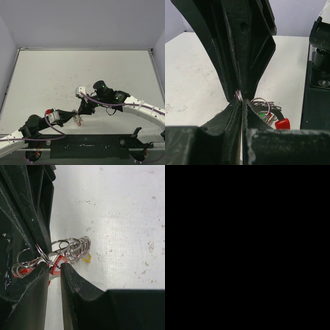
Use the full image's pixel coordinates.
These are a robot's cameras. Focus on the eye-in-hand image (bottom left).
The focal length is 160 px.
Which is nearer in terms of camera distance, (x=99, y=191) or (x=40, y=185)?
(x=40, y=185)

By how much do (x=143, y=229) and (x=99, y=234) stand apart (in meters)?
0.086

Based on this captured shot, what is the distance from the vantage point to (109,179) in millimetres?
350

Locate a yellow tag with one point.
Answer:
(87, 258)

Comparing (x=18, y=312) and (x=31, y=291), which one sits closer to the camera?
(x=18, y=312)

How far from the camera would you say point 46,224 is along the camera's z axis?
144 mm

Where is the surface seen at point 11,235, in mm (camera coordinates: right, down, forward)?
(-159, -26, 331)

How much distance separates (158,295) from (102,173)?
0.363 meters

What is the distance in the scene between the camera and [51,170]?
153mm

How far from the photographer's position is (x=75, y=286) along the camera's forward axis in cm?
8.6

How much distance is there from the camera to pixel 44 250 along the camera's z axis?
5.19 inches

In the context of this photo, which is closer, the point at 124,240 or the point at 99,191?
the point at 124,240

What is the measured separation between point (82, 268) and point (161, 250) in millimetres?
152

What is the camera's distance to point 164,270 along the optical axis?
310mm

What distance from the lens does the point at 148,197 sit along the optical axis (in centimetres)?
33.8

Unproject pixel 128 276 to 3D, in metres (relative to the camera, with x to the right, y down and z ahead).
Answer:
(0.084, 0.055, 0.309)

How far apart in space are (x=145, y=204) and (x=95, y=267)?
0.162 m

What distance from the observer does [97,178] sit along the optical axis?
35.2 centimetres
